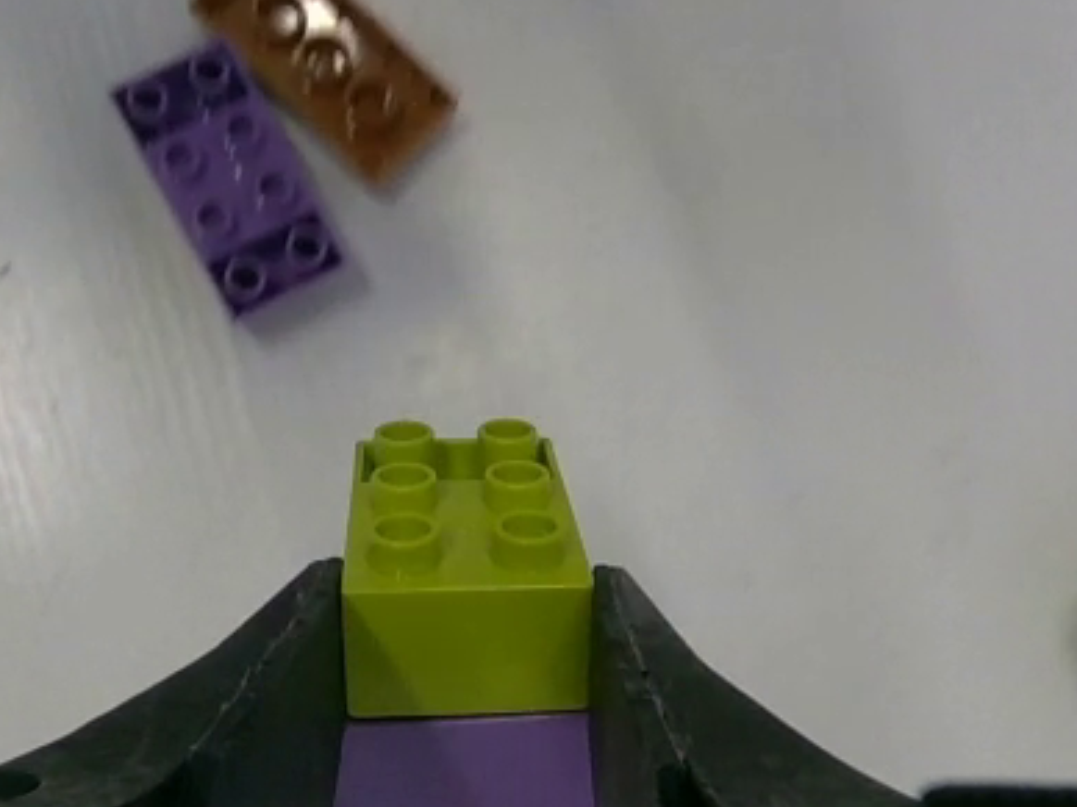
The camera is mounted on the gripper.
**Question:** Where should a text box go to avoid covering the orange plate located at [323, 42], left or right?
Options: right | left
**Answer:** right

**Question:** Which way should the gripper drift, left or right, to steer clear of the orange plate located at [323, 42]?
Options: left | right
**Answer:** right

